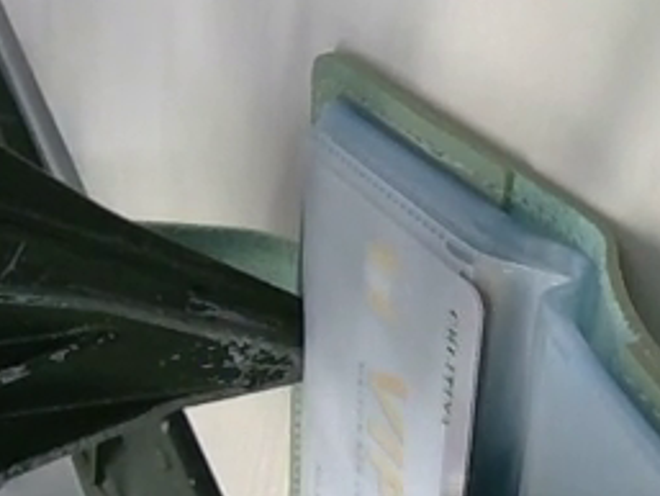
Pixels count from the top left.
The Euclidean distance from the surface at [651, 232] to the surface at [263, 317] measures 3.4 inches.
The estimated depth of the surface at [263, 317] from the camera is 7.3 inches.
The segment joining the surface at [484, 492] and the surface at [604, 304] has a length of 1.4 inches.
